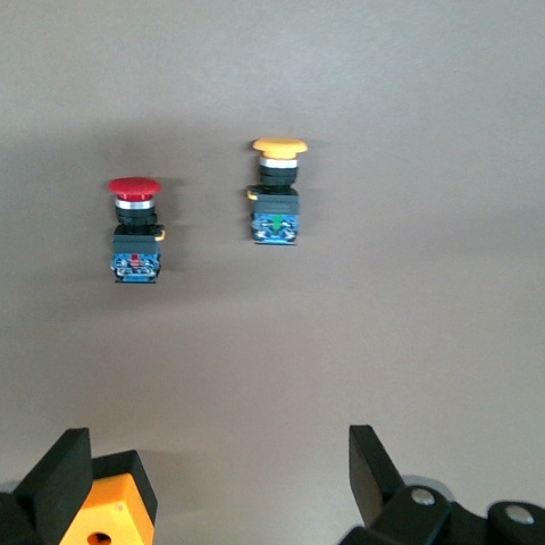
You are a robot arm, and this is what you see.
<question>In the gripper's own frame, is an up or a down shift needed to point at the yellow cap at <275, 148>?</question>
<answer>up</answer>
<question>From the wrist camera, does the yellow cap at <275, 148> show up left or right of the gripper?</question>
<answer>right</answer>
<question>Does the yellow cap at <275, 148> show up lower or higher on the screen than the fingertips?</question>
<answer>higher</answer>
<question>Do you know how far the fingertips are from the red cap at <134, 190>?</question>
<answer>0.201 metres</answer>
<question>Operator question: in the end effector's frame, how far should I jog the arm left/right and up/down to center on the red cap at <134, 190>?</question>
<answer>left by 0.068 metres / up by 0.101 metres</answer>
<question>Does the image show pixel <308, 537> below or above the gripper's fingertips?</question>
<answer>below</answer>
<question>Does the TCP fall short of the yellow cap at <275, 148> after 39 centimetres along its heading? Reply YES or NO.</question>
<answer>NO</answer>
